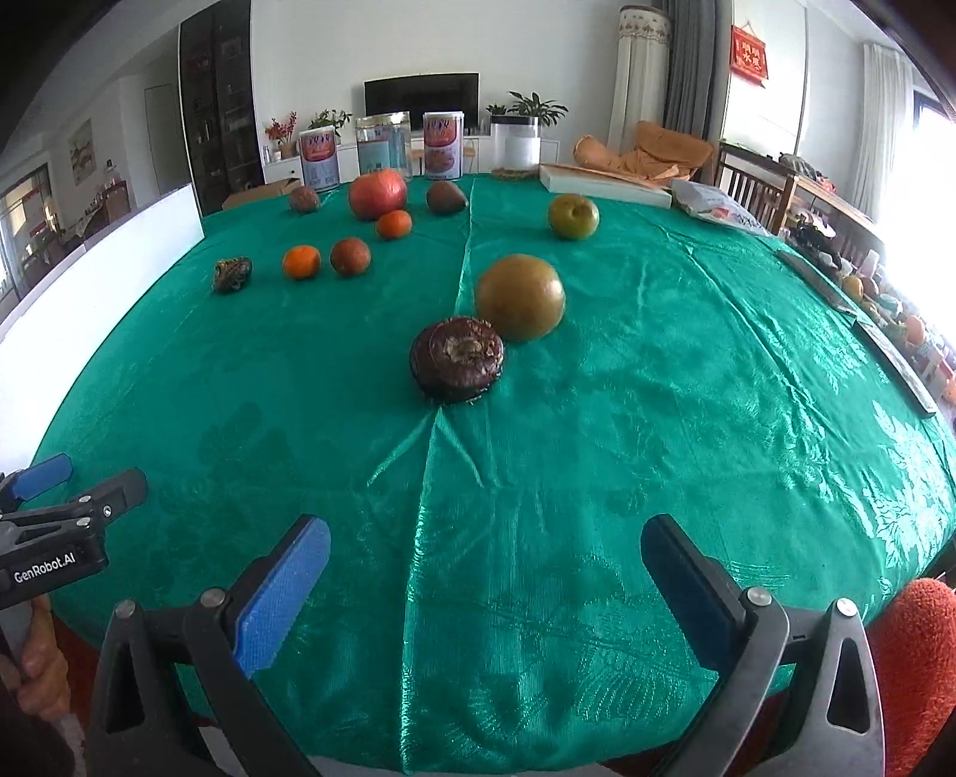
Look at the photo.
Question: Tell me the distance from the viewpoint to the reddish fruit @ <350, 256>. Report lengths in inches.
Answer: Somewhere near 9.8 in.

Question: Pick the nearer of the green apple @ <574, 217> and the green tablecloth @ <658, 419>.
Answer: Pretty sure it's the green tablecloth.

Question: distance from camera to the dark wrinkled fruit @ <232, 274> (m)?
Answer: It's roughly 0.249 m from the lens.

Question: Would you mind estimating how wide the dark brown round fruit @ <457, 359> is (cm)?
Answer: I'd put it at 4.3 cm.

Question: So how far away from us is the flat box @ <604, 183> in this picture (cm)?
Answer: Roughly 45.6 cm from the viewpoint.

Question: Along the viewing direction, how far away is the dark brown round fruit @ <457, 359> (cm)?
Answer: Around 16.1 cm.

